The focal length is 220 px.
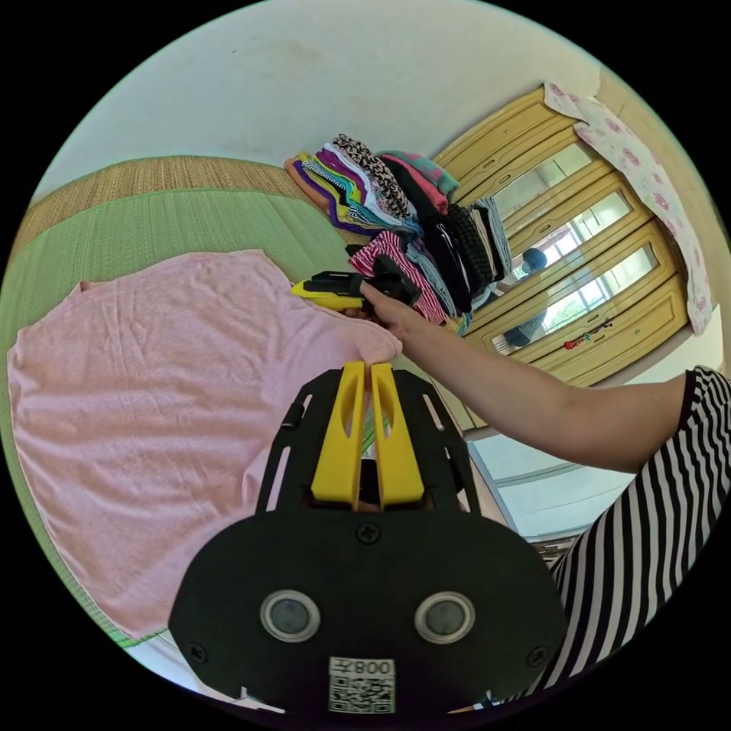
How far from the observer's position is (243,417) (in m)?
0.27

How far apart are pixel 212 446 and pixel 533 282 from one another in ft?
5.61

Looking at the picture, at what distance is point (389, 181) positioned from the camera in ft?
2.08

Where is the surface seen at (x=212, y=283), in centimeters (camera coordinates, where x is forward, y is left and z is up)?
(32.2, 28.0, 15.2)

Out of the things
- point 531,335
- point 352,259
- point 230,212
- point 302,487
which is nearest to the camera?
point 302,487

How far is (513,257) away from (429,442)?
159.3cm

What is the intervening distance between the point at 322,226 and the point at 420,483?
2.764ft

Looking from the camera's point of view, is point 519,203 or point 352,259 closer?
point 352,259

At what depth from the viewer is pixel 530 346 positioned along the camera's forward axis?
1.27 m

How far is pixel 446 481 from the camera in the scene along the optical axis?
2.46 inches

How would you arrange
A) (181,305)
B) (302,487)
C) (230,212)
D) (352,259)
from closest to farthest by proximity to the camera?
(302,487), (181,305), (230,212), (352,259)

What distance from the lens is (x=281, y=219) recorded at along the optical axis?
553 mm

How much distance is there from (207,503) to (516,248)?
1.77 meters

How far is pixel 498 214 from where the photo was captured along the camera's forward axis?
0.87 metres

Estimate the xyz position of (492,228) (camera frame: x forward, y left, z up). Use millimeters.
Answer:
(870, -647, 712)

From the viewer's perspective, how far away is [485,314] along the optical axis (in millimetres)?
1381

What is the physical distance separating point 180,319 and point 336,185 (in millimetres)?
787

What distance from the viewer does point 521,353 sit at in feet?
4.34

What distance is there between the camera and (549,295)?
107.9cm

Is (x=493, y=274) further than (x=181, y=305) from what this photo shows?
Yes

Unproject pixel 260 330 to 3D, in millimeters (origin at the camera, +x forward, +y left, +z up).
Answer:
(348, 182, 61)

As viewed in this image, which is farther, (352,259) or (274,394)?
(352,259)

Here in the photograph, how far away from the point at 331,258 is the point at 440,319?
1.481ft
